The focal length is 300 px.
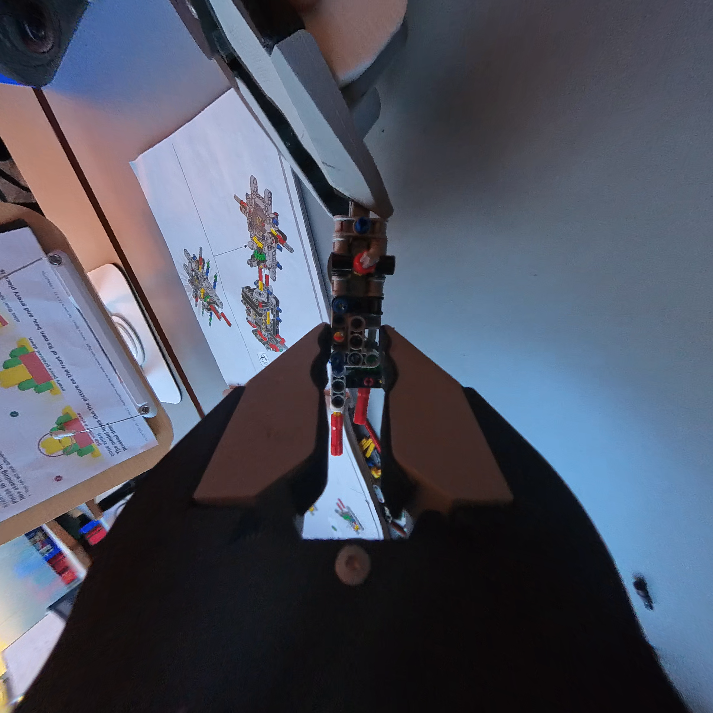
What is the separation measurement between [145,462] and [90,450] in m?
0.060

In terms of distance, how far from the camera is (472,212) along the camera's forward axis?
7.11 inches

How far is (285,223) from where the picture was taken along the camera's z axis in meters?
0.245

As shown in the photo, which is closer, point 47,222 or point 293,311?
point 293,311

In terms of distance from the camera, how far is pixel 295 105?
0.348 feet

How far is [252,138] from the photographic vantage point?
0.752 ft

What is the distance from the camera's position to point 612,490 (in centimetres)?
20.5

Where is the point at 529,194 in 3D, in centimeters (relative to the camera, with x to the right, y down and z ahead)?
(9.5, -8.9, 16.4)

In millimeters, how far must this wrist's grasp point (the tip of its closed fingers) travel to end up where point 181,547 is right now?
114

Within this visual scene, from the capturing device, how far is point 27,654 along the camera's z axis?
2.620 m

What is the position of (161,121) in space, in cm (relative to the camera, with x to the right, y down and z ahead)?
(-17.5, -21.1, 26.9)

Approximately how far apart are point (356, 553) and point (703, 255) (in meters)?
0.204

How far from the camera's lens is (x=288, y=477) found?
68mm

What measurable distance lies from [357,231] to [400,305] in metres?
0.110

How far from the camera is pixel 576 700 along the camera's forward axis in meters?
0.038

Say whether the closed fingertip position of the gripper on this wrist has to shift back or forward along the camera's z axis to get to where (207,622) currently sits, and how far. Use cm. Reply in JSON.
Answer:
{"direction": "back", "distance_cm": 10.9}

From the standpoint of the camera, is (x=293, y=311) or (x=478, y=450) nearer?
(x=478, y=450)

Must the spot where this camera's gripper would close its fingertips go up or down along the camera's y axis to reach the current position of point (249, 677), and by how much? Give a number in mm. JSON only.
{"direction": "down", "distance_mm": 57}

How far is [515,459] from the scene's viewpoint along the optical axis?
72 millimetres

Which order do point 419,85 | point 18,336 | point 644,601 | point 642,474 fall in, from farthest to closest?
point 18,336, point 644,601, point 642,474, point 419,85

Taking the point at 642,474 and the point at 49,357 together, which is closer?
the point at 642,474

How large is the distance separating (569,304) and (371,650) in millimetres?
195

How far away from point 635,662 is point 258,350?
326 millimetres

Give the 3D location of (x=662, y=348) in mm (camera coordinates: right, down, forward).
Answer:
(166, -4, 162)

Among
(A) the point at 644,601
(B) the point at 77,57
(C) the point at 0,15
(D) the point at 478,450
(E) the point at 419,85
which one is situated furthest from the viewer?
(B) the point at 77,57

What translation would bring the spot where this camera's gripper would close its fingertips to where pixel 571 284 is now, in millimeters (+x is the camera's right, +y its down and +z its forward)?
(123, -26, 19)

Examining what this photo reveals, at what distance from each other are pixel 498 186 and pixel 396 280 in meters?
0.083
